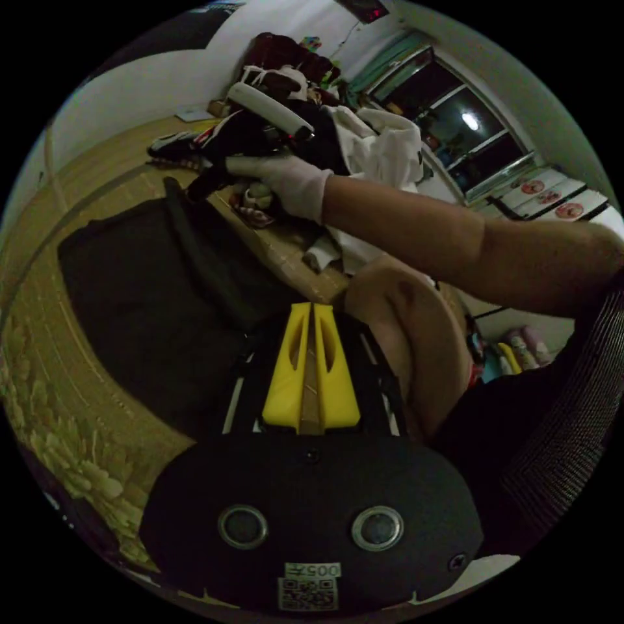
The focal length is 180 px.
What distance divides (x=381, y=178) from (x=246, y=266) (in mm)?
353

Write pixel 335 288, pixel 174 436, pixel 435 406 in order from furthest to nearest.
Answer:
1. pixel 335 288
2. pixel 435 406
3. pixel 174 436

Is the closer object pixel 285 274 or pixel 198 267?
pixel 198 267

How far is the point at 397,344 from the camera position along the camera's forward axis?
0.276m

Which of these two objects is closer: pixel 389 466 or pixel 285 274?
pixel 389 466

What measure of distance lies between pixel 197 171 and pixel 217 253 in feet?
0.896

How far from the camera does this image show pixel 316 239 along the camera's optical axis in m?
0.438

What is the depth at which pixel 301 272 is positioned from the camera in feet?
1.288

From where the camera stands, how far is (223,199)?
0.330 meters

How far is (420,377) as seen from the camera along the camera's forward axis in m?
0.282

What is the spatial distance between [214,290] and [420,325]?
1.098ft

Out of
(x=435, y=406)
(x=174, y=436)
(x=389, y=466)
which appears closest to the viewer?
(x=389, y=466)

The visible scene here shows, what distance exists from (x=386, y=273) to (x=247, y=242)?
0.910 ft

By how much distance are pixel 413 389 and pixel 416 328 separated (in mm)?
115

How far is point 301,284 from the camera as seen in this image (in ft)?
1.258

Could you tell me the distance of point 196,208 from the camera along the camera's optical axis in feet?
0.893

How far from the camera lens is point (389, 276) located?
0.306 metres

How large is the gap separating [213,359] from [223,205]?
0.324m

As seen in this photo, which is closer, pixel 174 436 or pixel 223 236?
pixel 174 436

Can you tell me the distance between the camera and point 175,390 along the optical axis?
198mm

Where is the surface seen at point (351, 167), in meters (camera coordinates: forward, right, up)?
(0.321, 0.083, 0.334)

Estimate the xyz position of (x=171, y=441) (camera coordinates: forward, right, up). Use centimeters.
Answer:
(18.0, -20.7, -17.9)

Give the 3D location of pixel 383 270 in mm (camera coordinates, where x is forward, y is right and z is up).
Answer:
(315, 128, 87)
